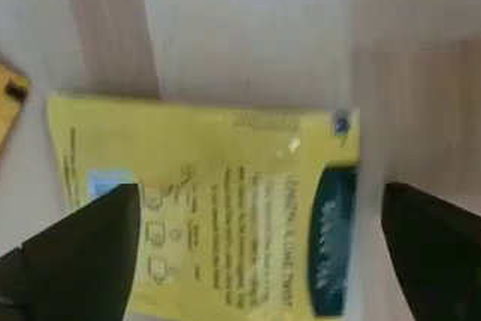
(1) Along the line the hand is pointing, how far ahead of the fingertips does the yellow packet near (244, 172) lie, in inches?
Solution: 0.3 in
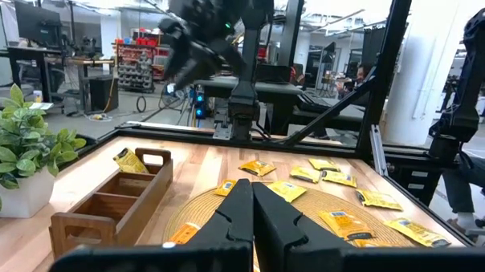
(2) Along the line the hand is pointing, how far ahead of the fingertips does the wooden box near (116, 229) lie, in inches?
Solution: 6.4 in
